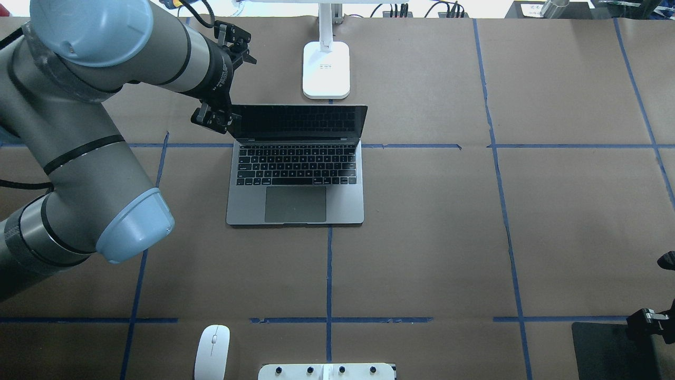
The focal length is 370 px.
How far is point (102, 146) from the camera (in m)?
0.34
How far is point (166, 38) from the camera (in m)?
0.34
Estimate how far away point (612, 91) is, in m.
0.96
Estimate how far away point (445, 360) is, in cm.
73.2
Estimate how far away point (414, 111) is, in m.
0.93
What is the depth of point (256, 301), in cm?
76.7
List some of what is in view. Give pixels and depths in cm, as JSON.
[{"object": "grey laptop", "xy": [290, 163], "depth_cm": 86.7}, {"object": "silver metal cylinder", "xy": [551, 9], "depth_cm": 107.4}]
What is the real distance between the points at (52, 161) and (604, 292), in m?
0.97
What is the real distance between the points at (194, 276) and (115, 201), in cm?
48.8
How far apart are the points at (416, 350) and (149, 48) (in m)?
0.69
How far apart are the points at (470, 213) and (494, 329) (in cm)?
24.7
